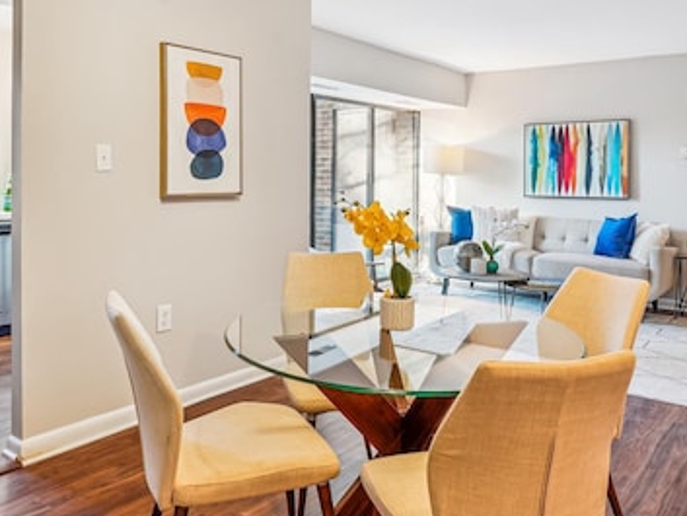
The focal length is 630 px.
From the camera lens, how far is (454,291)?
668cm

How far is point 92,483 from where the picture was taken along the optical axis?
8.23 feet

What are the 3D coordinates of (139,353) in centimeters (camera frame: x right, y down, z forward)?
(-50, 23, 152)

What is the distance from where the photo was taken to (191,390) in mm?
3372

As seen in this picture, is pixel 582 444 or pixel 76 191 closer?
pixel 582 444

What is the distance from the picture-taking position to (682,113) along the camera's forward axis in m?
5.98

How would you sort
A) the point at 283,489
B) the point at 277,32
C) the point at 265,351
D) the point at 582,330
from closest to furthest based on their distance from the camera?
the point at 283,489
the point at 265,351
the point at 582,330
the point at 277,32

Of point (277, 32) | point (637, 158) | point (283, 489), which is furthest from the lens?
point (637, 158)

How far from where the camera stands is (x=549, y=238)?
6527 millimetres

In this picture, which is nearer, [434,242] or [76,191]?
[76,191]

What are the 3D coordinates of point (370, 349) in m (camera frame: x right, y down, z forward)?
(0.08, 0.28, 2.02)

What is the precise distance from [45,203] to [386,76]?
3843mm

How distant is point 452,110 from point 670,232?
2.59 m

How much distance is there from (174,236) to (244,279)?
0.58 meters

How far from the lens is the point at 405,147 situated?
7407mm

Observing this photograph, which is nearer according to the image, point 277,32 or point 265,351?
point 265,351

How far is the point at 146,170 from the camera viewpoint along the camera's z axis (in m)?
3.03

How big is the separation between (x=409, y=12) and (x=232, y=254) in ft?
7.31

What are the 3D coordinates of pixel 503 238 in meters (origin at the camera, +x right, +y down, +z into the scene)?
(1.61, -0.22, 6.49)

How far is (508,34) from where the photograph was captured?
5.09m

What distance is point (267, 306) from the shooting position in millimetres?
2687

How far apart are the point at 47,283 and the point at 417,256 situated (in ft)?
16.7

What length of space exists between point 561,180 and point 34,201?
17.8 feet
